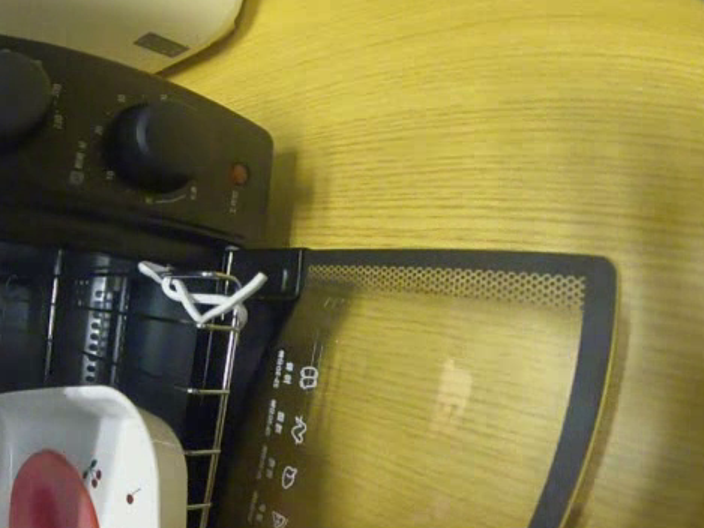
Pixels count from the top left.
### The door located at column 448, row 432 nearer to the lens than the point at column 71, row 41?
Yep

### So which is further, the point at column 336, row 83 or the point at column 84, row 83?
point at column 336, row 83

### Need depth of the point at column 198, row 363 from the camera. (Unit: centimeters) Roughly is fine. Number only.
16

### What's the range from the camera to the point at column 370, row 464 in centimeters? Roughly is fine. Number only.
16

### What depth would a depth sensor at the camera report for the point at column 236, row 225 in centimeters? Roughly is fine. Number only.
19

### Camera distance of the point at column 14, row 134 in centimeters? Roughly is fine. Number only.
11

